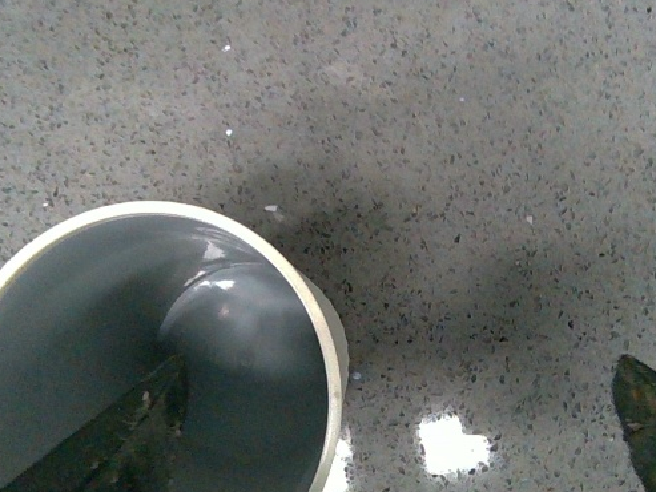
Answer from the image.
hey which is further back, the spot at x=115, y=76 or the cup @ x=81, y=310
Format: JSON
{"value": "spot at x=115, y=76"}
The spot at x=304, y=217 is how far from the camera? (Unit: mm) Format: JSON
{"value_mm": 205}
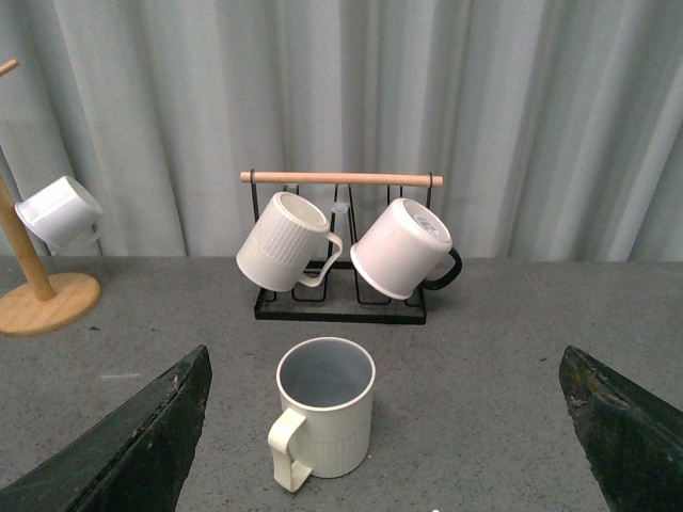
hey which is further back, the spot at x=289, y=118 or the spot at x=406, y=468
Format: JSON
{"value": "spot at x=289, y=118"}
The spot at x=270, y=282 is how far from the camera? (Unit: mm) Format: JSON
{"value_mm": 507}
